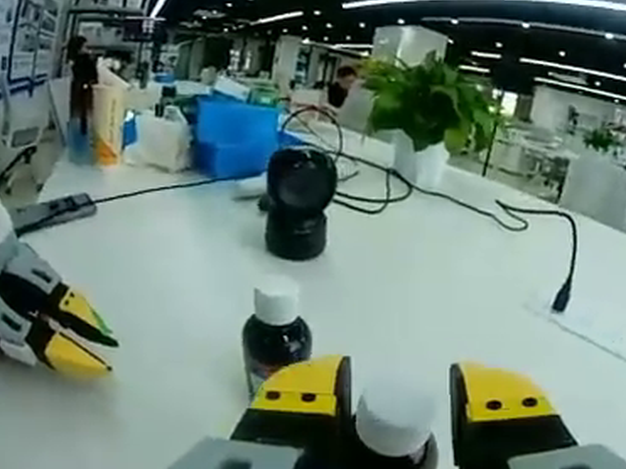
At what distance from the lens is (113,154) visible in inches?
26.19

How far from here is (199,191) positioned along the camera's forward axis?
63.6 centimetres

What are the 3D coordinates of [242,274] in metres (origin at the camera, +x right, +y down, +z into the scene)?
(-0.084, 0.046, 0.409)

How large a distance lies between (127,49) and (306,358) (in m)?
5.69

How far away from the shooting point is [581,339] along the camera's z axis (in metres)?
0.31

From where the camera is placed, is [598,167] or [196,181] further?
[598,167]

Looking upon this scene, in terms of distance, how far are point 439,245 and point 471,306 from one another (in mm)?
168

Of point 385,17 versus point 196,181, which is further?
point 385,17

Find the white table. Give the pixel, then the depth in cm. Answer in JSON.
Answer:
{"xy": [447, 280], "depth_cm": 43.2}

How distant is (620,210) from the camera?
2.547 feet

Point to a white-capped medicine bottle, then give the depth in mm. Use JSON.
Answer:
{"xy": [392, 459], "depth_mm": 118}

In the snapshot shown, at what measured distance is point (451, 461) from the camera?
0.20 m

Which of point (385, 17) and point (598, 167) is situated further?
point (385, 17)

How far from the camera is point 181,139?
694 mm

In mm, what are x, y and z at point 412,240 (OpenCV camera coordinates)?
(154, 10, 541)

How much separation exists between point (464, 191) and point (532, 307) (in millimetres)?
543

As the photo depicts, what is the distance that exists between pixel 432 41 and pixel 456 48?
0.55 meters

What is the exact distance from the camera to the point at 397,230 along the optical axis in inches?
22.64

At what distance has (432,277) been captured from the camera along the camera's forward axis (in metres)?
0.44
